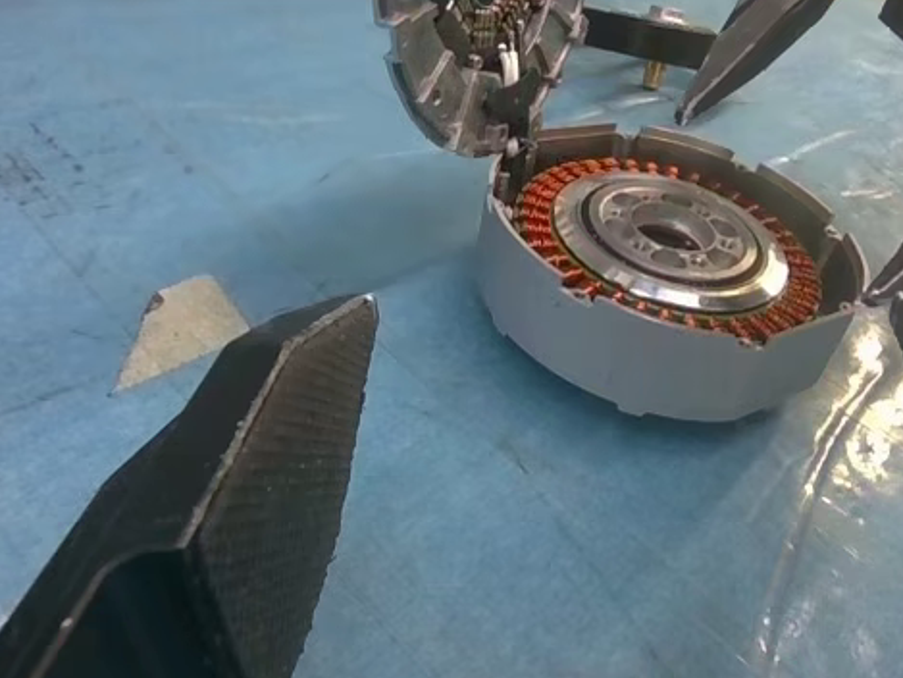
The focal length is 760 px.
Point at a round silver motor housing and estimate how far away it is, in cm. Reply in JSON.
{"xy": [638, 361], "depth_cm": 15.1}
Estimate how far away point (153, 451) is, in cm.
6.5
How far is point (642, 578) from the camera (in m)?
0.138
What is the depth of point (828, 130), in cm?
33.9
